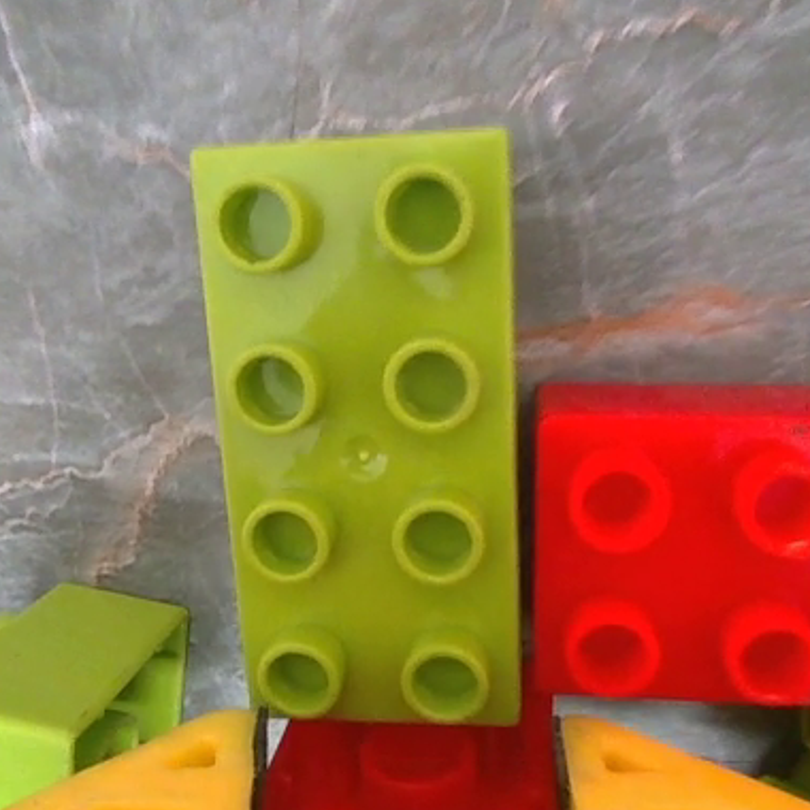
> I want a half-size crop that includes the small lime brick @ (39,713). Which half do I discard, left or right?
right
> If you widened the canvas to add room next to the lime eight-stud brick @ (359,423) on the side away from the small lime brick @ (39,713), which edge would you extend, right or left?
right
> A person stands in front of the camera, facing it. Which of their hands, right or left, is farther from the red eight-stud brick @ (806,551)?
right
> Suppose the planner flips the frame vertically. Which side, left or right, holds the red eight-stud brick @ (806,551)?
right
